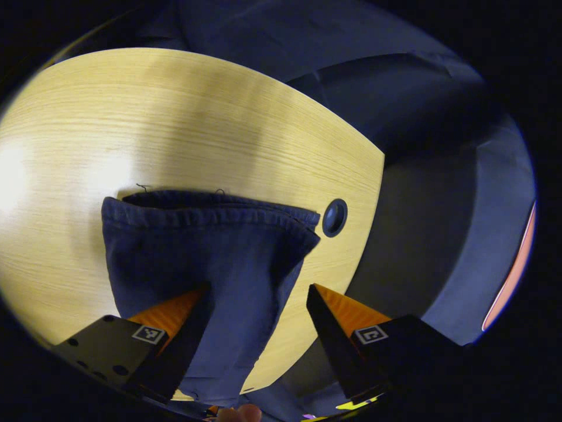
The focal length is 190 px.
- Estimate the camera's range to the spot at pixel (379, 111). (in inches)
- Looks like 13in.
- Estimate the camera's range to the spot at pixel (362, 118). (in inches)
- Looks like 15in.
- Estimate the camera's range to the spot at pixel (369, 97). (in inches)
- Looks like 13in.
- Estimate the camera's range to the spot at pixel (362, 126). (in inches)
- Looks like 16in.
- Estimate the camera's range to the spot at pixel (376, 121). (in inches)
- Looks like 14in.
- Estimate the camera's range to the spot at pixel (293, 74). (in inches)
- Looks like 14in.
